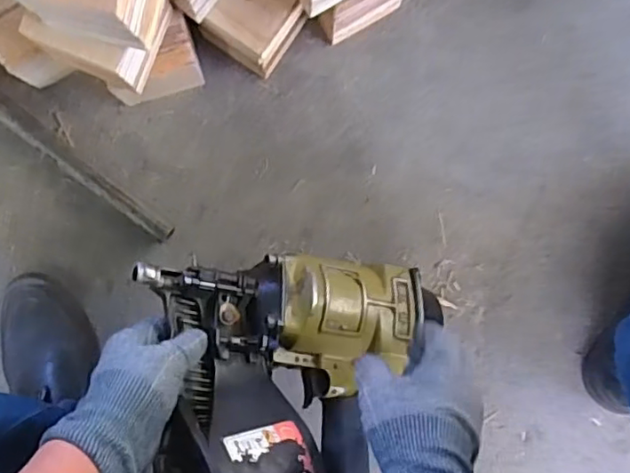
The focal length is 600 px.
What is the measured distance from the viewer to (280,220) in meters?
0.681

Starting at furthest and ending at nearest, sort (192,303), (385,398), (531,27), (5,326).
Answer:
1. (531,27)
2. (5,326)
3. (192,303)
4. (385,398)

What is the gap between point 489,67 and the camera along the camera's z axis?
0.689m

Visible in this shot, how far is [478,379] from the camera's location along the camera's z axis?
2.231ft

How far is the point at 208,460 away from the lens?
1.367 feet

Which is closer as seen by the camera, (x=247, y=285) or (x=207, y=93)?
(x=247, y=285)

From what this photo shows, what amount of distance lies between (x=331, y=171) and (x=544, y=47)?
0.270 m

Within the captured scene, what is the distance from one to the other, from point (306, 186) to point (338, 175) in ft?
0.126

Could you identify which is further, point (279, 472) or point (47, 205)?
point (47, 205)

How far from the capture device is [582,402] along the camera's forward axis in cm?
68.3

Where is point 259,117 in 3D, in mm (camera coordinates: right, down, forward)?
(-65, -133, 682)

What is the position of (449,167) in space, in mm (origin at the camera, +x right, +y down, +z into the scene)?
(149, -76, 685)

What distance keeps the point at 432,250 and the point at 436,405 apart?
0.284 metres

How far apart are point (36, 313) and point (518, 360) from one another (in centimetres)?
53.2

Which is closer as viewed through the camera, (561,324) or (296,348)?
(296,348)

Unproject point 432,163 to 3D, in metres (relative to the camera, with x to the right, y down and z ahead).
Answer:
(0.130, -0.081, 0.685)

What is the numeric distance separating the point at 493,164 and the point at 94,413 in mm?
494

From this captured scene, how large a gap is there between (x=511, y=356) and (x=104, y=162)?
512 millimetres

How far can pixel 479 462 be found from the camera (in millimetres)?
674

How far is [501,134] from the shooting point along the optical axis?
0.679 meters

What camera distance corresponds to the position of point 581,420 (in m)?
0.683

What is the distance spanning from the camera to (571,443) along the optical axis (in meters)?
0.680

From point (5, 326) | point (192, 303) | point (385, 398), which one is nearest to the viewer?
point (385, 398)
